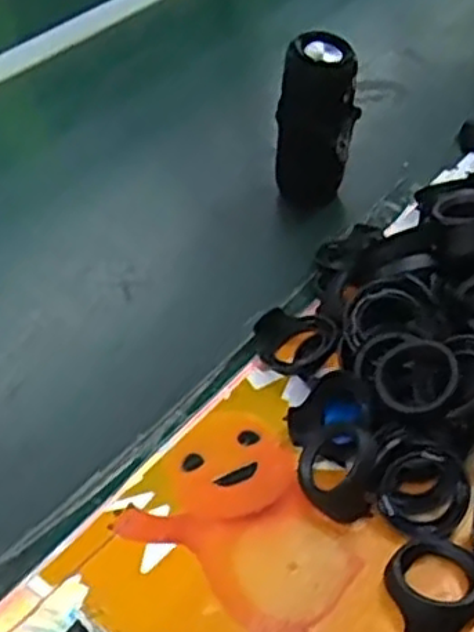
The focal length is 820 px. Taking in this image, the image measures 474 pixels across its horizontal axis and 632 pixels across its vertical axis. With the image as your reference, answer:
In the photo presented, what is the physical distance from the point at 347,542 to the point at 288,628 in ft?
0.24

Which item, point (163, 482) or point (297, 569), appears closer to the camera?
point (297, 569)

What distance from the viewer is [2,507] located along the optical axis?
0.56m

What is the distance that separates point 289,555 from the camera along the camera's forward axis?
0.52 meters

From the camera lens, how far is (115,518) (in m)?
0.55

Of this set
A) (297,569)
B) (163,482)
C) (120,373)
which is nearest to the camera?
(297,569)

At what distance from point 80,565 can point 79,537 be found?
0.02 meters

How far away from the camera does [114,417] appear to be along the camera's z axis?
0.61 metres

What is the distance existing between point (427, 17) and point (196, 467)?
2.874 ft

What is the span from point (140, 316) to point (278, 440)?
190 mm

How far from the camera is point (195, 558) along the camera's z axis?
1.715 ft

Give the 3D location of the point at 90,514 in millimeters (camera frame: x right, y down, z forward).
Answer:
(-98, 134, 555)

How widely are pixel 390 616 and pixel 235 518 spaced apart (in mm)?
119

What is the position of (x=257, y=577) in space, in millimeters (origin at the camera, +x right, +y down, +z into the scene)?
(13, 165, 509)

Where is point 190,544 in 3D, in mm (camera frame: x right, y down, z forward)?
(-30, 149, 530)

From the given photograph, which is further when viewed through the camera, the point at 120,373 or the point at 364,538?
the point at 120,373

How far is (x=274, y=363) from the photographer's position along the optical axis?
63.1 cm

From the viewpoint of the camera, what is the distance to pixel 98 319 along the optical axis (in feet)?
2.33

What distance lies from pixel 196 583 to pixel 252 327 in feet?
0.73

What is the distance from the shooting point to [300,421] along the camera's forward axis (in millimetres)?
584

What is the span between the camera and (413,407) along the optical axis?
1.766 ft

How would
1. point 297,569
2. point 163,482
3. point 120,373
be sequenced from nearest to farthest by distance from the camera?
point 297,569, point 163,482, point 120,373
